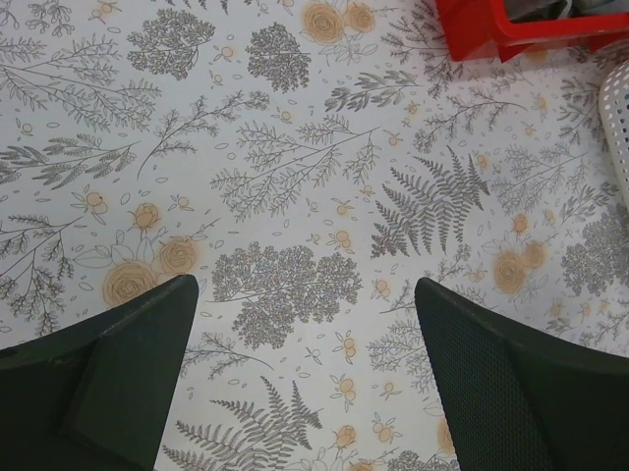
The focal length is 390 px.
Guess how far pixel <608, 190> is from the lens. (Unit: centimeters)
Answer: Approximately 46.4 cm.
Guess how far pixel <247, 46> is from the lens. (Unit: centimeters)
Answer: Approximately 33.3 cm.
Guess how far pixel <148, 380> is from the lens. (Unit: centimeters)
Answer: Approximately 10.8 cm.
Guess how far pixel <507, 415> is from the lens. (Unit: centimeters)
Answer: Approximately 8.1 cm.
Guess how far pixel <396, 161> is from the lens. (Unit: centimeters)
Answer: Approximately 37.2 cm.
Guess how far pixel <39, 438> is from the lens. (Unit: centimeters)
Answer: Approximately 6.5 cm.
